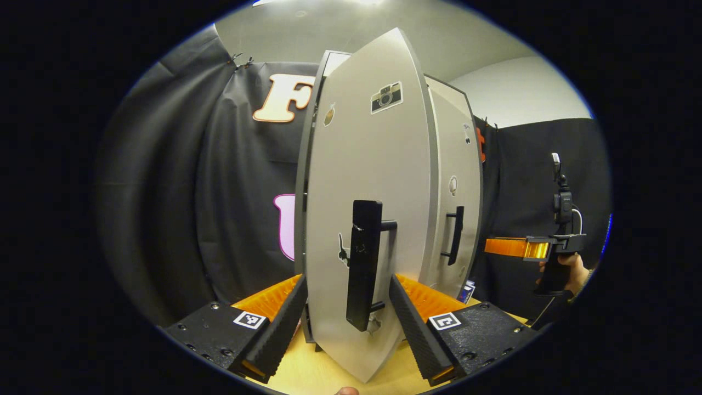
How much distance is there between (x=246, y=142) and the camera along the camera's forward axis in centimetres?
53.8

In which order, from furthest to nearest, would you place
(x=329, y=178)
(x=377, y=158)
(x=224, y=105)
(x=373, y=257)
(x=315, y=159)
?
(x=224, y=105) → (x=315, y=159) → (x=329, y=178) → (x=377, y=158) → (x=373, y=257)

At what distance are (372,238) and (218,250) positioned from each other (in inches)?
25.73

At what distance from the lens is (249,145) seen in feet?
1.788

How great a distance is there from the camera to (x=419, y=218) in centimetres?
13.4

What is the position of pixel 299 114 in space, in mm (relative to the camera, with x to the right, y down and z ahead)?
(-203, -383, 597)

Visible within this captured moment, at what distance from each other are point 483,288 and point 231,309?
61.04 inches

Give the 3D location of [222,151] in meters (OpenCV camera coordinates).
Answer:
(-0.468, -0.201, 0.492)

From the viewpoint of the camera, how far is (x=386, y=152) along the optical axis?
16.7 centimetres

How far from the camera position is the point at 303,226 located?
30.0 centimetres

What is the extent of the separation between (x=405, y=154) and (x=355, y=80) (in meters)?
0.187

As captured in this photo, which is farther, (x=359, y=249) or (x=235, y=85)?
(x=235, y=85)

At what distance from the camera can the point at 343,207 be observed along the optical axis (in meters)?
0.221

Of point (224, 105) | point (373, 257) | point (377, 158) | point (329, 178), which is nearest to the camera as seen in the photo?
point (373, 257)

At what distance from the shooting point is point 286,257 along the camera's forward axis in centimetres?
61.2

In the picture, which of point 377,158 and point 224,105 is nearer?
point 377,158

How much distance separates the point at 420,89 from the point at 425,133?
2.29 inches

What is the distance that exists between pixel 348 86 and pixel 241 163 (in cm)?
50.0

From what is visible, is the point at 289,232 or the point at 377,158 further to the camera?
the point at 289,232

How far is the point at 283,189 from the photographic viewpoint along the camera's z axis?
609 mm

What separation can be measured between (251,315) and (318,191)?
0.227 meters

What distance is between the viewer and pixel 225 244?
0.515m

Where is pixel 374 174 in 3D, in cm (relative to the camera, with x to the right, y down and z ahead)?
(2.5, -3.0, 17.9)
